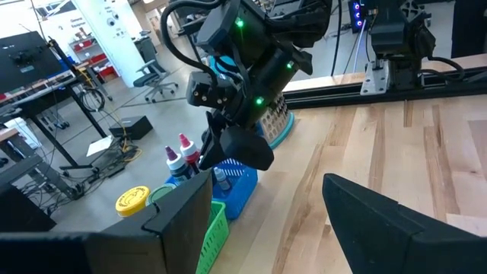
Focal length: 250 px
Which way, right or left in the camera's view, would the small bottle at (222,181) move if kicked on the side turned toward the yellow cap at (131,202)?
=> right
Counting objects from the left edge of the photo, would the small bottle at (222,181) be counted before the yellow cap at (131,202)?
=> no
